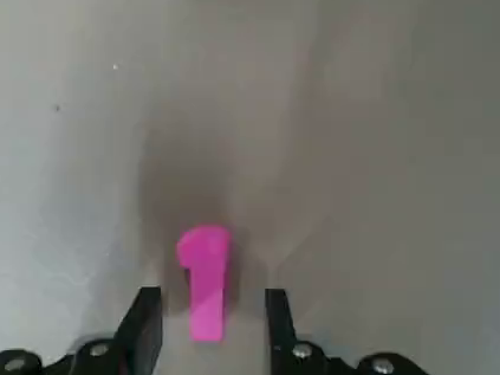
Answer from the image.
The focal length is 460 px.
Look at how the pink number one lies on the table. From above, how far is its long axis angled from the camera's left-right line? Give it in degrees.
86°
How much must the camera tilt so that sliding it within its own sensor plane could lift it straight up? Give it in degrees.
75°
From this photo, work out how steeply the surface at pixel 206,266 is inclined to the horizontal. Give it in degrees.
3°
